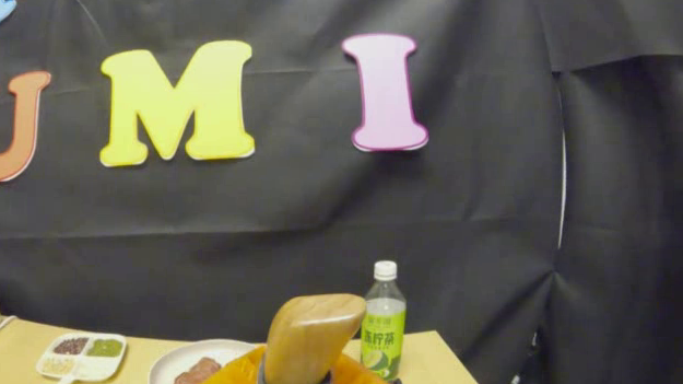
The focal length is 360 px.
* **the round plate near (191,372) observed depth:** 445 millimeters
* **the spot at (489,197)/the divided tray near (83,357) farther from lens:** the spot at (489,197)
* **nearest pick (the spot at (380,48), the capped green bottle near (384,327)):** the capped green bottle near (384,327)
